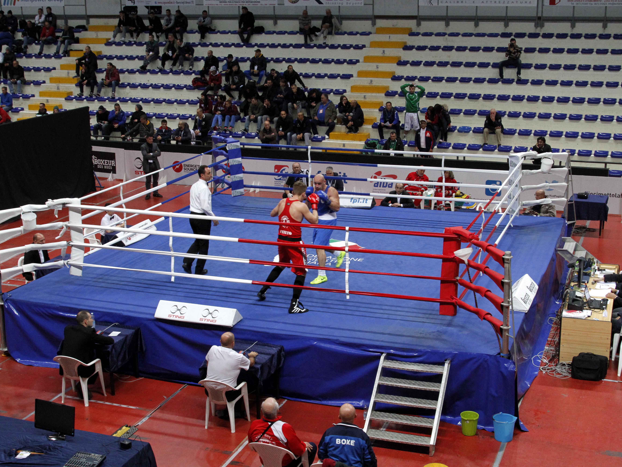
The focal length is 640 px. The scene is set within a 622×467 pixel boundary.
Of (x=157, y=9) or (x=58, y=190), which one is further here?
(x=157, y=9)

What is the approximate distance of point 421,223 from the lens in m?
9.79

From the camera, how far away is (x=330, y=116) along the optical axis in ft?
53.7

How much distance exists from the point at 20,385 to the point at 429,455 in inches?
172

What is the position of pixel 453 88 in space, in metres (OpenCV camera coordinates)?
(3.71, -3.78, 16.62)

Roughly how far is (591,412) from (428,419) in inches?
66.9

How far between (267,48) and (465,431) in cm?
1527

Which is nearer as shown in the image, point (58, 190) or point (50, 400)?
point (50, 400)

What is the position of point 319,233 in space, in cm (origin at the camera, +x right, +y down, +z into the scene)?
(11, 0, 799)

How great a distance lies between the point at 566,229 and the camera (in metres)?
10.4

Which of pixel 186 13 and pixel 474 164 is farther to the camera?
pixel 186 13

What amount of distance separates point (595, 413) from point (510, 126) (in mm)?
10638

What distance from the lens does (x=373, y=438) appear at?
5659 mm

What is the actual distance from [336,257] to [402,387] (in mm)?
2805

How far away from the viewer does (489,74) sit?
1655cm

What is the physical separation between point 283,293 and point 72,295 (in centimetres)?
242

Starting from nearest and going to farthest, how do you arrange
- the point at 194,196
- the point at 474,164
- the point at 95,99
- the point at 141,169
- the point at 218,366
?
the point at 218,366 → the point at 194,196 → the point at 474,164 → the point at 141,169 → the point at 95,99

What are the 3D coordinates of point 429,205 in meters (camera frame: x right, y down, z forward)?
(2.25, -0.53, 12.13)

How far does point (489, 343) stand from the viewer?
6012mm

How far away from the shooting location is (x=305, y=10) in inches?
738

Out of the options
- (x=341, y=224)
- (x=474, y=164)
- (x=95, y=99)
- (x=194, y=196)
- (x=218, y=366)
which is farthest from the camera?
(x=95, y=99)

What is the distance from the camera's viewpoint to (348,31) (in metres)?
18.9

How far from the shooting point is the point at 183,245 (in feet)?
29.8
